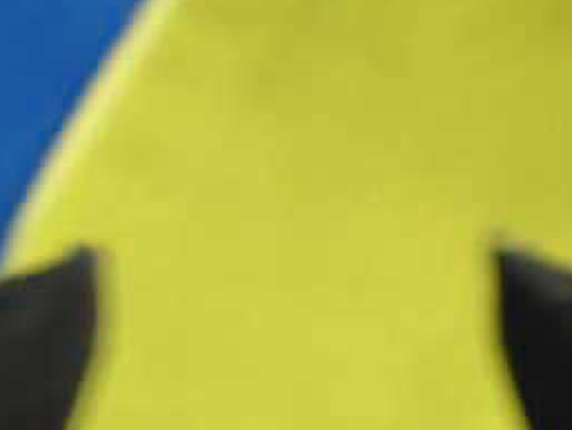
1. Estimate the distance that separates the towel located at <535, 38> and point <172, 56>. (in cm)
About 9.6 centimeters apart.
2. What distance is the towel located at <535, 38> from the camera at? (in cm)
It's about 37.7 centimeters away.
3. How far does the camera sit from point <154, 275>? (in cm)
I'd say 33.4 centimeters.
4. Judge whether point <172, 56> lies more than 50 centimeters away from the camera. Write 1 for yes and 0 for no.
0
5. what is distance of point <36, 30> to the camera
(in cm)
Maybe 37.0 centimeters.
